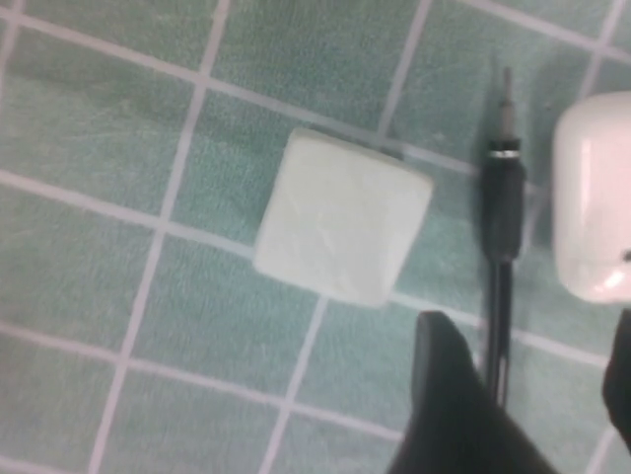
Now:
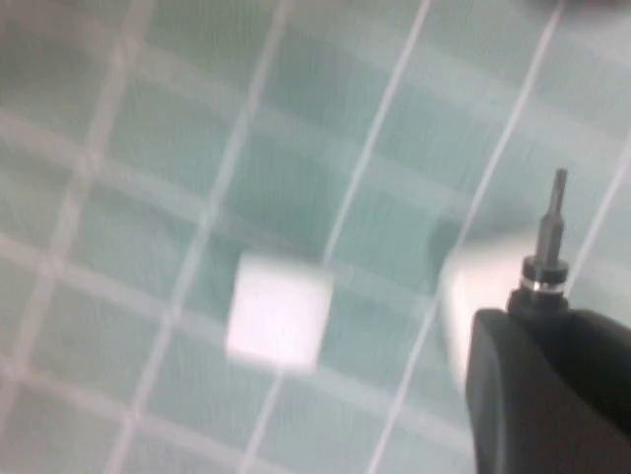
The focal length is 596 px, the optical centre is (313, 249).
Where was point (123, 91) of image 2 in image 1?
out of view
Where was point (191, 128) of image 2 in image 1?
out of view
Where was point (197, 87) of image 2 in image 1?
out of view
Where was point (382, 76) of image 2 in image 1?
out of view
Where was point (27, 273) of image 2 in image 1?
out of view
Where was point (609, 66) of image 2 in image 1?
out of view
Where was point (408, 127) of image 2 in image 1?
out of view
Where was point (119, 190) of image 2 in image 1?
out of view
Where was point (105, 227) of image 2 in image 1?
out of view
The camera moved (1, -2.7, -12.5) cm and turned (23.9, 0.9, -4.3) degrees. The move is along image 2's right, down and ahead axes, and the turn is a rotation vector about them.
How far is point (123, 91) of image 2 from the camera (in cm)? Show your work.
Match in image 1: out of view, so can't triangulate
Depth by eye ≈ 30.9 cm
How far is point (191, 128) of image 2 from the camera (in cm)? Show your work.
Match in image 1: out of view, so can't triangulate
Depth by eye ≈ 31.2 cm
